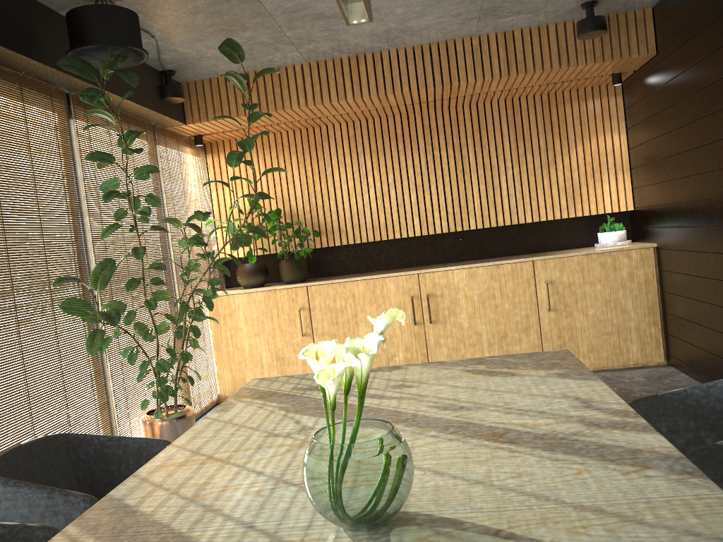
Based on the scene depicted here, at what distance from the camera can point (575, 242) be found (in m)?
7.34

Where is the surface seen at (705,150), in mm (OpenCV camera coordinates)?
(2783, -973, 5063)

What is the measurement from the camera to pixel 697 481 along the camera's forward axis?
164 centimetres

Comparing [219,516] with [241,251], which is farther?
[241,251]

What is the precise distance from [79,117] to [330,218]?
320 centimetres

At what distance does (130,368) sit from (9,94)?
2.32 metres

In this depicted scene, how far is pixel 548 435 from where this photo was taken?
213 centimetres

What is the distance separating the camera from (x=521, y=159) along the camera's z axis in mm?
7158

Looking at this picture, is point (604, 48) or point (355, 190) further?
point (355, 190)

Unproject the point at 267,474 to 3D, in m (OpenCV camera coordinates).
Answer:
(-0.31, 0.68, 2.08)

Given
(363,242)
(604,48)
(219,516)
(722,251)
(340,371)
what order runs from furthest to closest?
(363,242) > (604,48) > (722,251) > (219,516) > (340,371)

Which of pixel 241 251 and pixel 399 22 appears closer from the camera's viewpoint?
pixel 399 22

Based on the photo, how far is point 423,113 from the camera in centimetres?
726

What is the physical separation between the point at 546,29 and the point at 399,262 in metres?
3.03

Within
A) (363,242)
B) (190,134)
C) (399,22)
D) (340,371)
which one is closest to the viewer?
(340,371)

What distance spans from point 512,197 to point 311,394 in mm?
4761

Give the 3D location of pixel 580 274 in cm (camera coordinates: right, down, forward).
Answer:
(230, 4, 657)

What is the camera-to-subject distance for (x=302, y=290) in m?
6.94

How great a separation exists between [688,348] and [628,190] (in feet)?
6.54

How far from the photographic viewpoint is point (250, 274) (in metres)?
7.13

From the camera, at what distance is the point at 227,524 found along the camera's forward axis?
68.2 inches

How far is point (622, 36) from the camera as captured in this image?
5.88m

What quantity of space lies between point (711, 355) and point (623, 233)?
183cm
